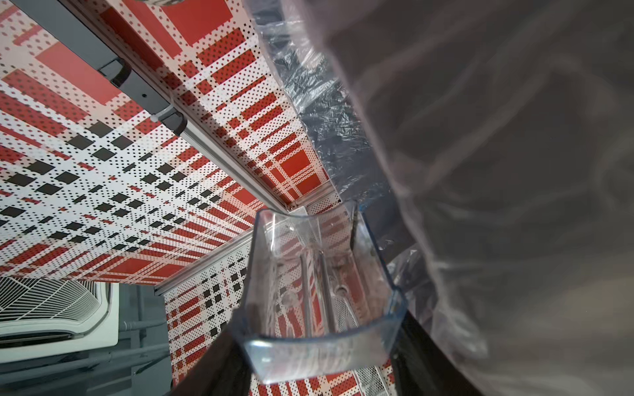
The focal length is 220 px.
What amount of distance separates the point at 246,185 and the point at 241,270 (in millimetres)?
338

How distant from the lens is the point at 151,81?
28.4cm

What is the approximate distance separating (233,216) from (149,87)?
0.41m

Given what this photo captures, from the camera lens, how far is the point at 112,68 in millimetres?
246

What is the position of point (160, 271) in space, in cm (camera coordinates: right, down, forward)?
(-49.7, 22.2, 69.3)

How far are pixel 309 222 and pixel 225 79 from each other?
33.2 centimetres

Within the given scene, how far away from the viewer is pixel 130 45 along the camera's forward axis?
10.83 inches

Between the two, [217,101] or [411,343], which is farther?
[217,101]

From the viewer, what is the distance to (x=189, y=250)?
683 mm

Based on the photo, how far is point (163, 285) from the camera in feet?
2.44

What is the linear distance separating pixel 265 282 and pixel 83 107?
1.231 feet

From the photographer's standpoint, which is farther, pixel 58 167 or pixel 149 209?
pixel 149 209

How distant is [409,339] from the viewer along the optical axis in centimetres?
6.7

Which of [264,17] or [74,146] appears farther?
[74,146]

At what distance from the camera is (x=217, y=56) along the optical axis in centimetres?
33.2

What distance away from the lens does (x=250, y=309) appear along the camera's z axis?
0.260 feet

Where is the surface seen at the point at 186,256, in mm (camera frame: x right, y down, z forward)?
(-421, 183, 703)

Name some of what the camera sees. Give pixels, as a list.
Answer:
- clear tray (319,291)
